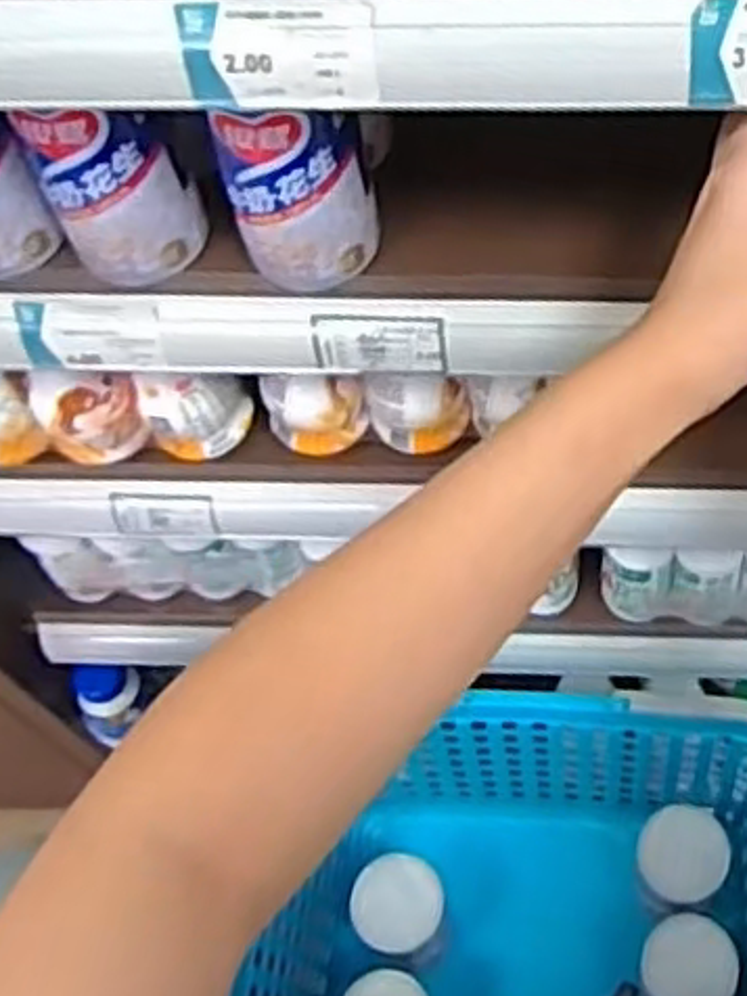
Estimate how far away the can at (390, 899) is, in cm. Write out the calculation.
Endpoints: (396, 852), (396, 958)
Physical span ≈ 8.0 cm
Span in the image = 958 - 852 = 106 px
Focal length ≈ 1200 px
Depth = focal length · physical span / span in the image = 1200 · 8.0 / 106 = 90.6 cm
